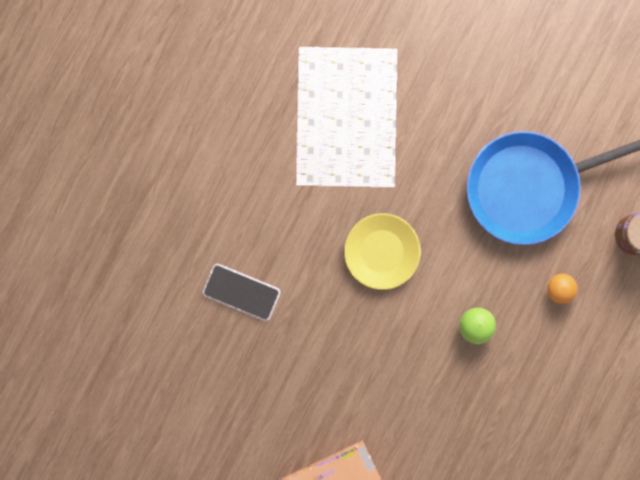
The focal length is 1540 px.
**Based on this photo, what's the distance between the plate near (382, 251) and the phone near (241, 292)?**
0.31 m

**Is the point at (360, 127) less than 1 m from the camera? (Y/N)**
N

**Estimate how far from the lens the point at (153, 387) is.**
The depth is 3.30 m.

**If I drew a straight line from the point at (470, 177) to the pan near (529, 185), how long would it be?**
I'd say 0.14 m.

**distance from camera to the plate near (382, 251)?**
3.31 m from the camera.

**Quick one: depth of the pan near (529, 185)?**
Estimated at 3.31 m.

**How far away does the phone near (241, 292) sit from the point where this was shot?**
Maybe 3.30 m.

**How far away from the viewer does the point at (470, 177) sit?**
3.28 m or so.

